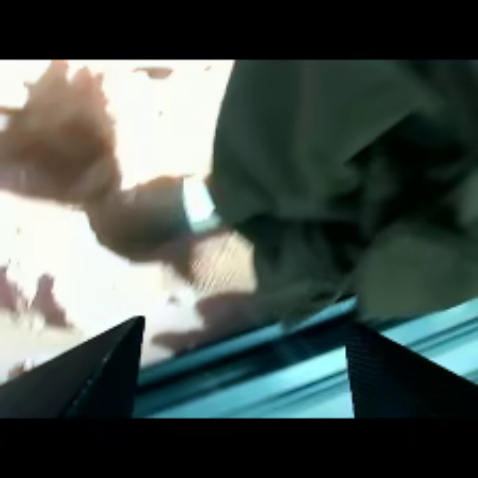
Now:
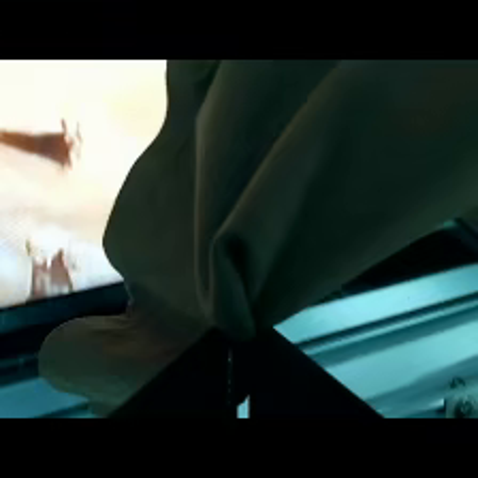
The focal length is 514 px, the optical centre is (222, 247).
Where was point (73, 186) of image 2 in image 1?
out of view
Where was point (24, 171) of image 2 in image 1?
out of view
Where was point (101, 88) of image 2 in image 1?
out of view
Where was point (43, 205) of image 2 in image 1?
out of view
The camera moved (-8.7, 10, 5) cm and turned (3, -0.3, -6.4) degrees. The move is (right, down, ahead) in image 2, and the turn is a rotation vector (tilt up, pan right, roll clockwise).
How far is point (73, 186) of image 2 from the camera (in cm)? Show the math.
Same point in image 1: out of view, so can't triangulate
Depth by eye: about 25.0 cm
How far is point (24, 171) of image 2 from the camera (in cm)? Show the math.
Same point in image 1: out of view, so can't triangulate
Depth by eye: about 23.9 cm
